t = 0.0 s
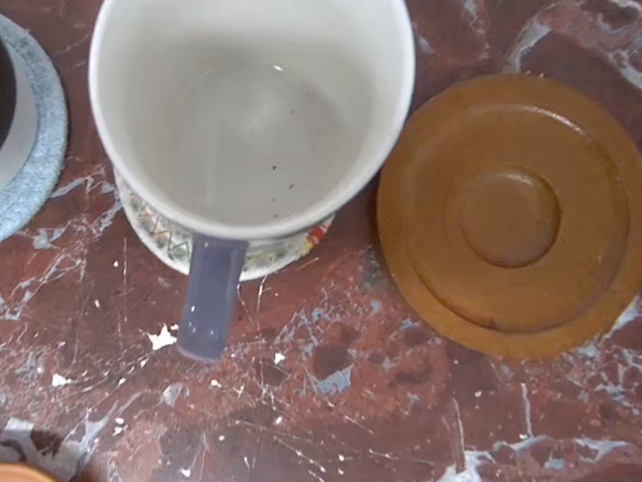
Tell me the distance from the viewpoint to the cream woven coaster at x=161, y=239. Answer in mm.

~209 mm

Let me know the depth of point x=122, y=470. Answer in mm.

~206 mm

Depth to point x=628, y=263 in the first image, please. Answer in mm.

~237 mm

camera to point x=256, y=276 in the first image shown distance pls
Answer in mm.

~217 mm

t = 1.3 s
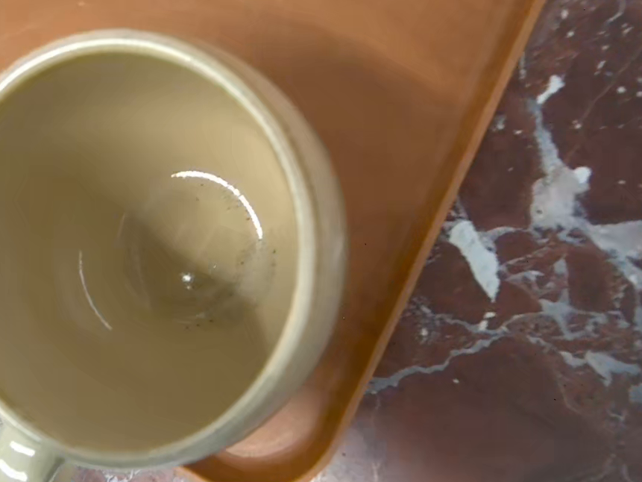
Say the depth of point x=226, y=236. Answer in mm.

~178 mm

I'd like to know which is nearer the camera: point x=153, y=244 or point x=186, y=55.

point x=186, y=55

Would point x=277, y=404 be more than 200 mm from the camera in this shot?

no

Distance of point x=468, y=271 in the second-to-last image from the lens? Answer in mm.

~229 mm

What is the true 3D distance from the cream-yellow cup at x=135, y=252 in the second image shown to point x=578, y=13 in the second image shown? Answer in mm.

~171 mm

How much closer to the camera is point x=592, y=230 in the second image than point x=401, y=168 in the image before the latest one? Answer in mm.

30 mm

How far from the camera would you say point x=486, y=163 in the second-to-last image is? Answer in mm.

~234 mm

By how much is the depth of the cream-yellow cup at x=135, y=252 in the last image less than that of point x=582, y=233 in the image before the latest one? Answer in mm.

64 mm

